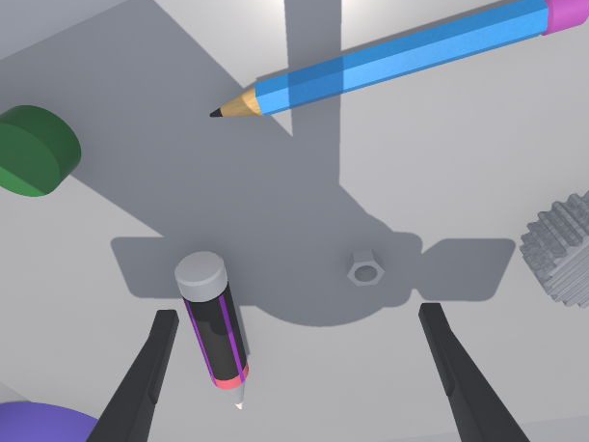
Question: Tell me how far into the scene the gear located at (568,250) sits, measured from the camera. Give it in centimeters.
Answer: 12.1 cm

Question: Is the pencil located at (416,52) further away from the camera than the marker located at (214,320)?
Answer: no

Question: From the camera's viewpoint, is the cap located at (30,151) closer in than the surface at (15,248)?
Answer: yes

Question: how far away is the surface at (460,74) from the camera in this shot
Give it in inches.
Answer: 4.2 in

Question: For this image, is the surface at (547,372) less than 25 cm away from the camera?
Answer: yes

